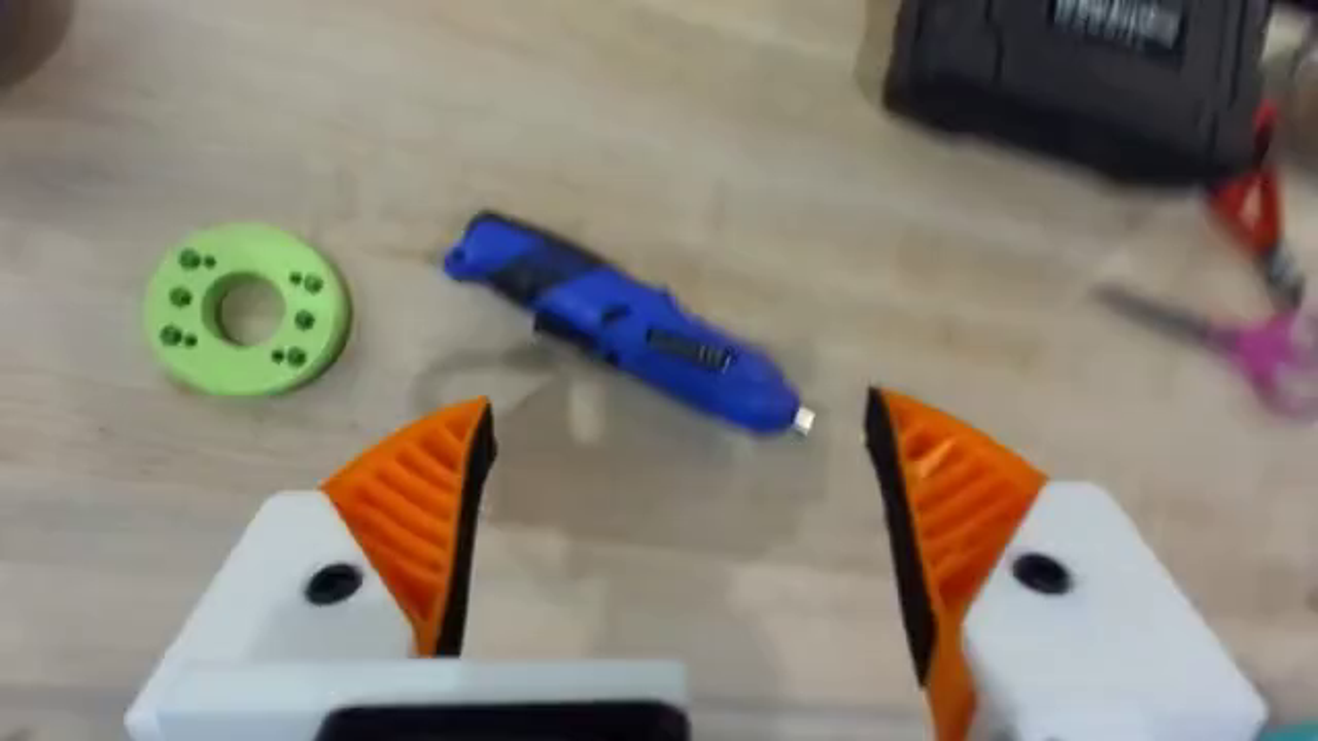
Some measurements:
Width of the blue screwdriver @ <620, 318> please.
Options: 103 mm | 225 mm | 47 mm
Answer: 47 mm
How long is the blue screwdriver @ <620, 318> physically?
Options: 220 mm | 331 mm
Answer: 220 mm
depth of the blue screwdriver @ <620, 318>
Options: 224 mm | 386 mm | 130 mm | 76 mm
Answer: 386 mm
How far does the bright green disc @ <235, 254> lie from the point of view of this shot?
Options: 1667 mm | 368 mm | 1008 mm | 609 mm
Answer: 368 mm
